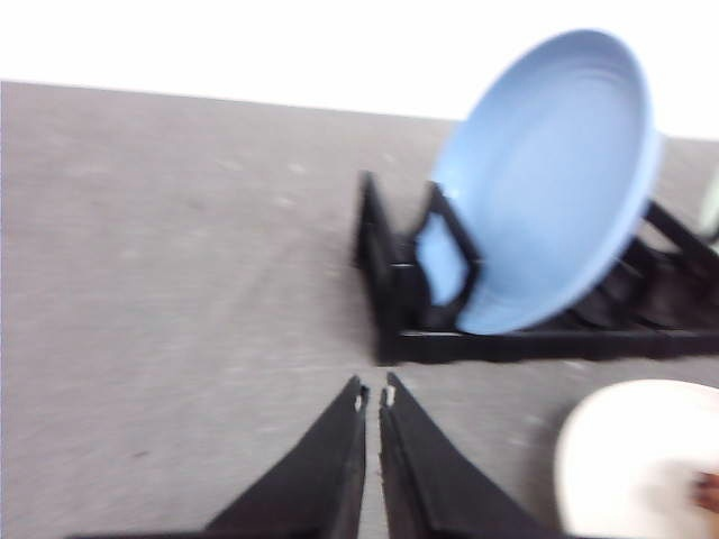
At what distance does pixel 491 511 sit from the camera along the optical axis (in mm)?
72

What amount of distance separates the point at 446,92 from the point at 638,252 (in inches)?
17.73

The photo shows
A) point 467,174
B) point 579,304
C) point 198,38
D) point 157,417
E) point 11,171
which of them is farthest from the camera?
point 198,38

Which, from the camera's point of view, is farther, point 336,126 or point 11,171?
point 336,126

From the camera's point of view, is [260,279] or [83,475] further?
[260,279]

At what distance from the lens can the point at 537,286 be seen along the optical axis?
31.2 centimetres

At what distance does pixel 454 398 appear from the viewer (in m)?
0.314

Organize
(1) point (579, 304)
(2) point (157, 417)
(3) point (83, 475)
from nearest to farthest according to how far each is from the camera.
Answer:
1. (3) point (83, 475)
2. (2) point (157, 417)
3. (1) point (579, 304)

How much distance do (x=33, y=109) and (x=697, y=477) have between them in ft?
2.272

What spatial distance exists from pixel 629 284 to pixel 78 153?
50.8 cm

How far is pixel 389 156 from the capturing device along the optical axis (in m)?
0.603

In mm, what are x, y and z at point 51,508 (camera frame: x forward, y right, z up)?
(228, -144, -107)

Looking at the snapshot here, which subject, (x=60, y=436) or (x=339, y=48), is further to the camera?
(x=339, y=48)

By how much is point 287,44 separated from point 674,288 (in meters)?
0.523

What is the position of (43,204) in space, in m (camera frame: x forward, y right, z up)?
(0.420, -0.271, 0.052)

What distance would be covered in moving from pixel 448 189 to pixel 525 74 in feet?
0.328

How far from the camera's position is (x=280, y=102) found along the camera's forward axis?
695 millimetres

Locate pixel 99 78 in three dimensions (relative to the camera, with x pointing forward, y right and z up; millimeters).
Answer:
(643, -344, 239)

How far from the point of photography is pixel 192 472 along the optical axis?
9.88 inches

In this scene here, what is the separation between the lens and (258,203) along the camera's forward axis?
18.53 inches

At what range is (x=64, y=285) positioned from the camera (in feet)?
1.136

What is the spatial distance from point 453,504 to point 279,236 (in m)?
0.375

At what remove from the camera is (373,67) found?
27.02 inches
